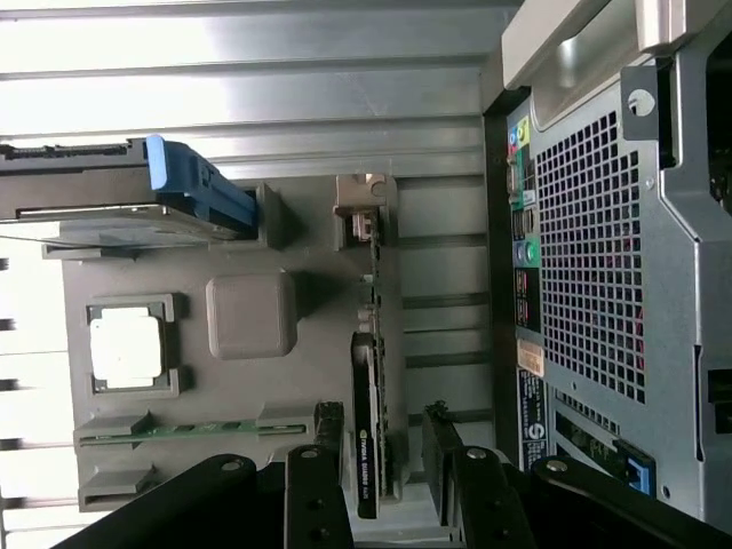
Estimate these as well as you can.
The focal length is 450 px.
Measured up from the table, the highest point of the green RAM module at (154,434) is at 0.03 m.
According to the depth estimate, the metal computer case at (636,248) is 0.16 m from the camera.
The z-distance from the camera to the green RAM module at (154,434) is 0.27 m.
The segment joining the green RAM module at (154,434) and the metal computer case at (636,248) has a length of 0.27 m.
